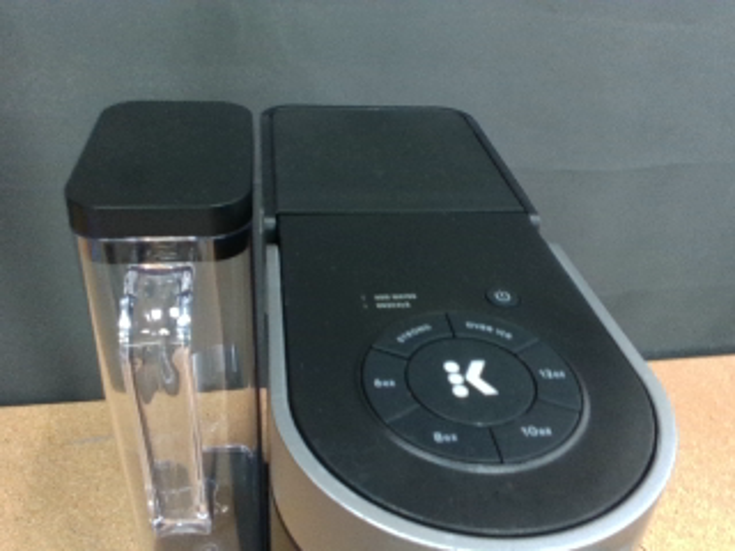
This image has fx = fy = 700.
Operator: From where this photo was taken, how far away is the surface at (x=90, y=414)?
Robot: I'd say 59.8 cm.
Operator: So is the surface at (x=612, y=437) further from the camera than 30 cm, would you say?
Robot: No.
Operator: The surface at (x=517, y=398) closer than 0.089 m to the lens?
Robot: No.
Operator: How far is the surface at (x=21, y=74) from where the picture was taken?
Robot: The camera is 48.7 cm from the surface at (x=21, y=74).
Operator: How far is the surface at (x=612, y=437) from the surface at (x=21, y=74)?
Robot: Estimated: 46.2 cm.
